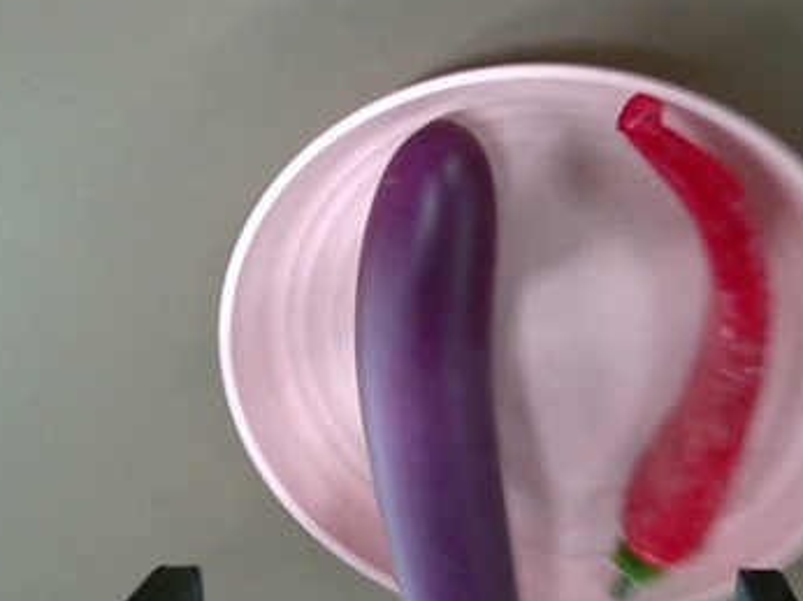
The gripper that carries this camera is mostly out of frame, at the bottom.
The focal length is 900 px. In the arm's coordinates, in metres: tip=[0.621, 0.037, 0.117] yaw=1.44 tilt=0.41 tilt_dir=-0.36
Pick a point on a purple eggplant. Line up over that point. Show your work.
Purple eggplant: pixel (439, 425)
Spot straight below the gripper: (532, 266)
Offset right in the picture ≈ -0.024 m
Offset up in the picture ≈ -0.032 m
Picture right, in the arm's axes = (cos(yaw), sin(yaw)) = (cos(1.44), sin(1.44)) = (0.130, 0.991)
Picture up, in the arm's axes = (-sin(yaw), cos(yaw)) = (-0.991, 0.130)
Move = offset right × picture right + offset up × picture up = -0.024 × (0.130, 0.991) + (-0.032) × (-0.991, 0.130) = (0.029, -0.028) m
New position = tip + move = (0.621, 0.037) + (0.029, -0.028) = (0.650, 0.009) m
Distance to move = √(0.029² + (-0.028)²) = 0.040 m
Lined up before the move (within 0.02 m)? 0.040 ≥ 0.02, so no
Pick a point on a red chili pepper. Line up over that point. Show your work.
Red chili pepper: pixel (713, 356)
Spot straight below the gripper: (532, 266)
Offset right in the picture ≈ 0.054 m
Offset up in the picture ≈ -0.019 m
Picture right, in the arm's axes = (cos(yaw), sin(yaw)) = (cos(1.44), sin(1.44)) = (0.130, 0.991)
Picture up, in the arm's axes = (-sin(yaw), cos(yaw)) = (-0.991, 0.130)
Move = offset right × picture right + offset up × picture up = 0.054 × (0.130, 0.991) + (-0.019) × (-0.991, 0.130) = (0.026, 0.051) m
New position = tip + move = (0.621, 0.037) + (0.026, 0.051) = (0.647, 0.088) m
Distance to move = √(0.026² + 0.051²) = 0.057 m
Lined up before the move (within 0.02 m)? 0.057 ≥ 0.02, so no
